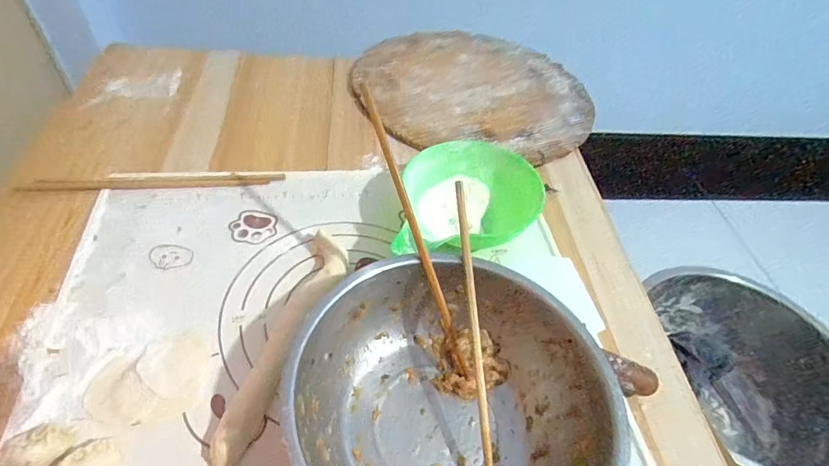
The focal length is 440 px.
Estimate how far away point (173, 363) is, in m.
0.37
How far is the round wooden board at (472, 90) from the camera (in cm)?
67.3
